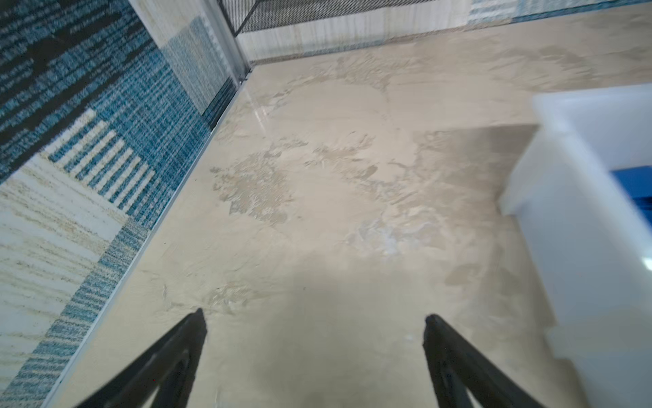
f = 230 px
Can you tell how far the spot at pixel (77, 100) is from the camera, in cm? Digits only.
24.4

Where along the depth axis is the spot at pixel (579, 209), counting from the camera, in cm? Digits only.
12.0

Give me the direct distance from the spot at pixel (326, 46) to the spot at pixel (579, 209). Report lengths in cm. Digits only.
45.7

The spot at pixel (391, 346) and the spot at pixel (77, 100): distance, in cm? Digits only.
37.3

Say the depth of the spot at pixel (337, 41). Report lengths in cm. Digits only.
44.5

